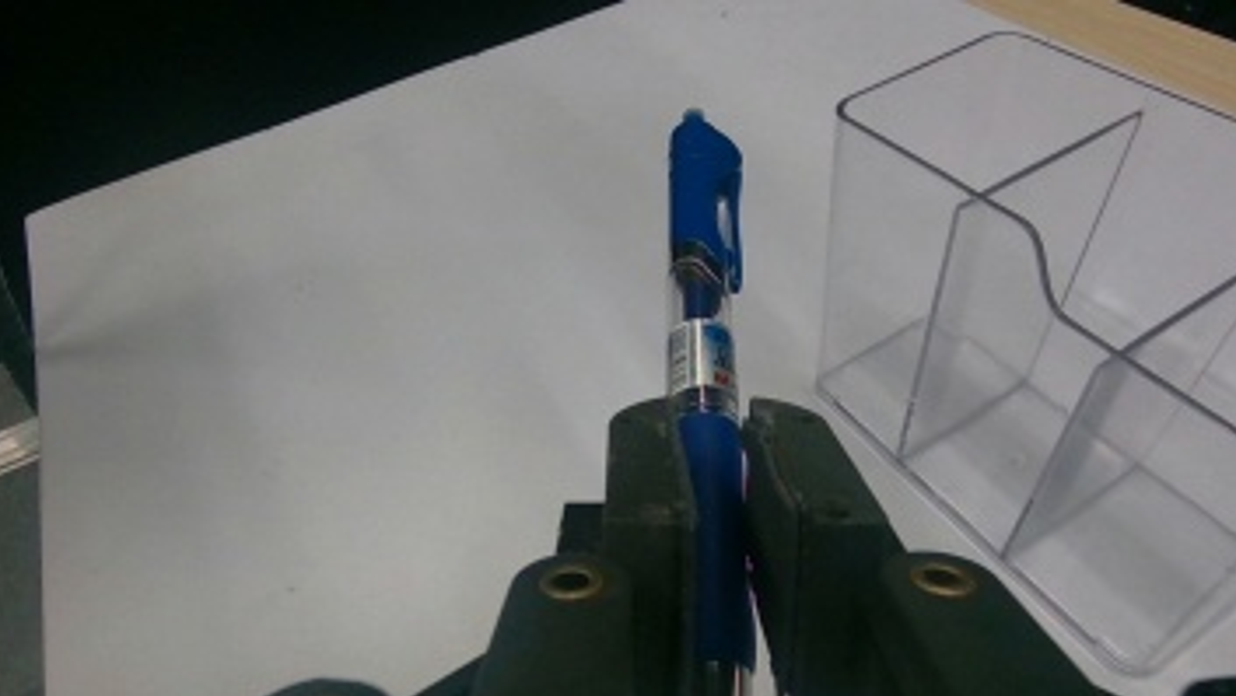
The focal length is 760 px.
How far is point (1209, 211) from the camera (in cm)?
17.3
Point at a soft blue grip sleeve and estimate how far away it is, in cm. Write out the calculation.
Location: (709, 428)
Edges: (709, 413), (725, 657)
Size in pixels = sqrt((725 - 709)^2 + (657 - 413)^2) = 245 px
Physical size ≈ 3.1 cm
Depth = focal length * physical size / size in pixels = 760 * 3.1 / 245 = 9.6 cm
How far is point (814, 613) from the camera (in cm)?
7.5
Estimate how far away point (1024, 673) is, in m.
0.057
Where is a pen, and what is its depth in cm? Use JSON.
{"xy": [702, 152], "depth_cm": 16.7}
